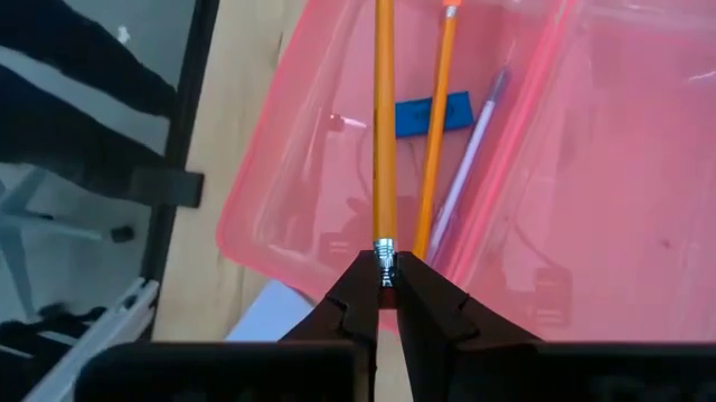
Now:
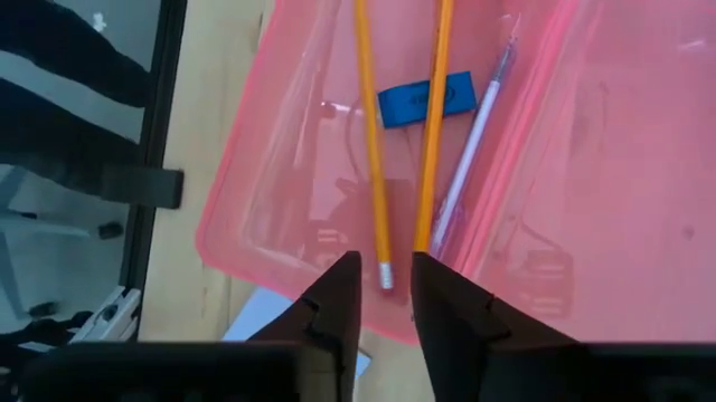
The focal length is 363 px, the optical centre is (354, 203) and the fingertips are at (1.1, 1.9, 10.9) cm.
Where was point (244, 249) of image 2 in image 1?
[258, 246]
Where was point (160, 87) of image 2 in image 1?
[186, 100]
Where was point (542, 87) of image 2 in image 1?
[533, 107]
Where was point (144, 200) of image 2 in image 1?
[167, 198]
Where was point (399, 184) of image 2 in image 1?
[402, 200]
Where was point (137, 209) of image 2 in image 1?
[158, 208]
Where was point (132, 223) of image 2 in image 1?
[154, 223]
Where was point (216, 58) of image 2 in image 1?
[238, 74]
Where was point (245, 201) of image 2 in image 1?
[260, 202]
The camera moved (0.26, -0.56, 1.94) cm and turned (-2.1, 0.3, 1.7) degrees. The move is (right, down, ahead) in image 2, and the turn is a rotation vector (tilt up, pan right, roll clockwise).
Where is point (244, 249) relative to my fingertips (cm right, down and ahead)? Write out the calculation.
Same point in image 1: (258, 246)
Lens distortion: small, but the shift is too small to rely on once the turn is undone
Depth by eye ≈ 22.3 cm
Right of the camera = (x - centre x) × depth / focal length = (244 - 354) × 22.3 / 363 = -6.8 cm
Down from the camera = (y - centre y) × depth / focal length = (249 - 203) × 22.3 / 363 = 2.8 cm
From the fingertips = (right, down, depth) - fingertips = (-6.8, 2.8, 22.3) - (1.1, 1.9, 10.9) = (-7.9, 0.9, 11.4) cm
Between the fingers? no
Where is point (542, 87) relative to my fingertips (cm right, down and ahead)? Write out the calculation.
Same point in image 1: (533, 107)
Lens distortion: small
Without the rotation = (533, 107) rotated by (2.1, -0.3, -1.7) degrees = (529, 88)
Shift in x = 529 - 542 = -13 px
Pixels from centre = 529 - 354 = 175 px
Depth = (focal length × move right - pixels from centre × move ahead) / shift = (363 × 0.26 - 175 × 1.94) / (-13) = (94.38 - 339.5) / (-13) = -245.12 / (-13) = 18.9 cm
Right of the camera = (x - centre x) × depth / focal length = (542 - 354) × 18.9 / 363 = 9.8 cm
Down from the camera = (y - centre y) × depth / focal length = (87 - 203) × 18.9 / 363 = -6.0 cm
From the fingertips = (right, down, depth) - fingertips = (9.8, -6.0, 18.9) - (1.1, 1.9, 10.9) = (8.7, -7.9, 8.0) cm
Between the fingers? no
